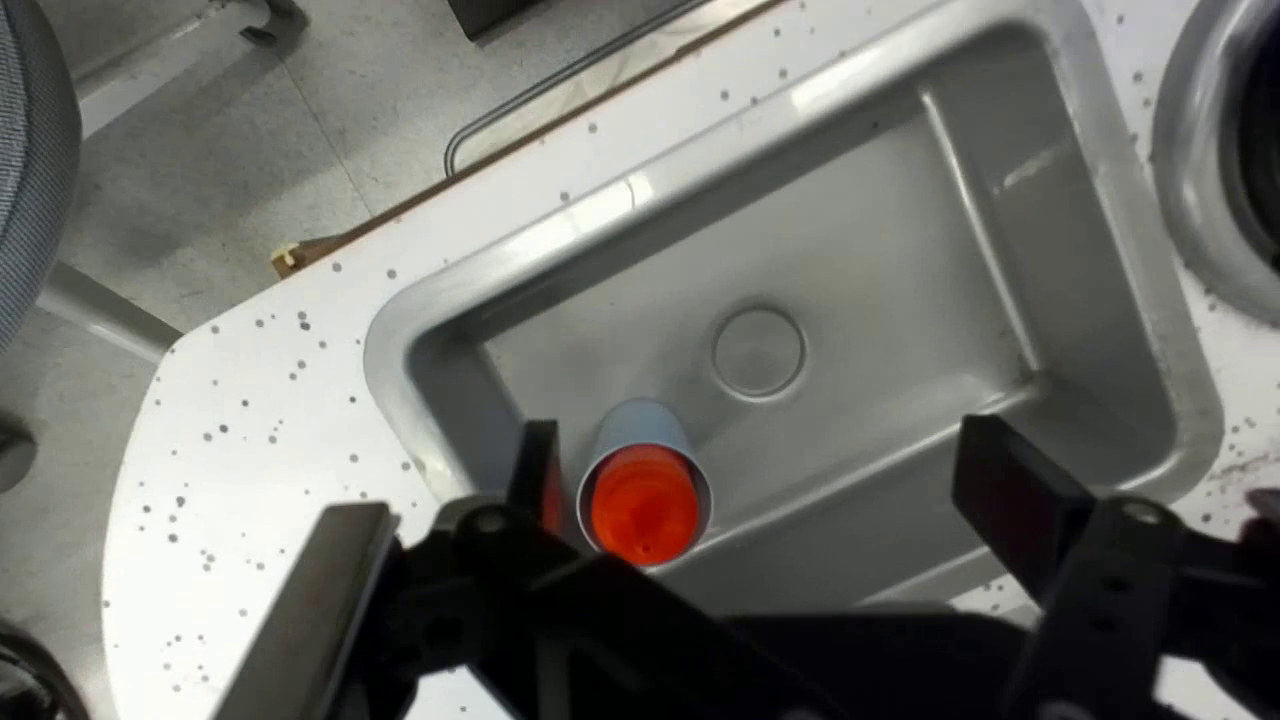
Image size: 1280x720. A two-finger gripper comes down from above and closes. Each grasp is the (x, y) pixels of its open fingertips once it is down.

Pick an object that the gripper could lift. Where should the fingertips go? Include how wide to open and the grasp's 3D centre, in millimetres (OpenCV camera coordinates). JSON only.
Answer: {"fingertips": [[561, 480], [728, 484]], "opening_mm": 60, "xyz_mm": [2, 44, 263]}

